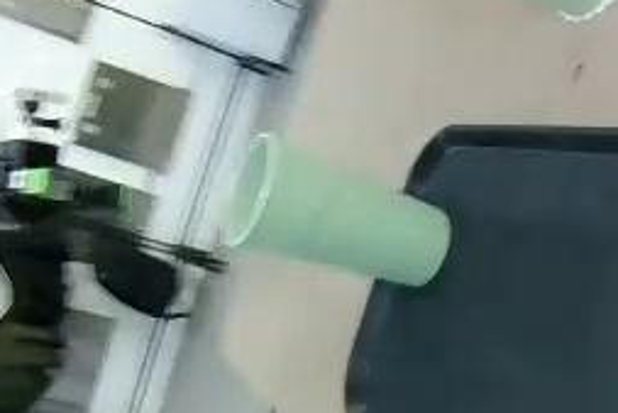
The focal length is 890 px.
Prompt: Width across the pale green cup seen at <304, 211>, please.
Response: 6.8 centimeters

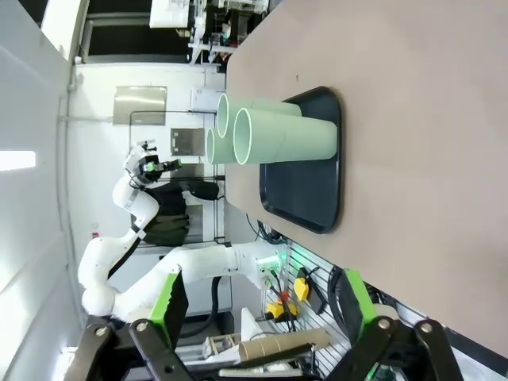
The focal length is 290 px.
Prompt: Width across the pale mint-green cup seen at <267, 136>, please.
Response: 7.1 centimeters

